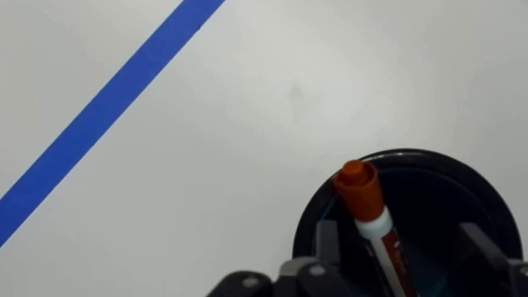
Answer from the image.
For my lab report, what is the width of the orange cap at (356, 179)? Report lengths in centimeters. Around 1.7 cm across.
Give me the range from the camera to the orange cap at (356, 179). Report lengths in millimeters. It's roughly 183 mm from the lens.
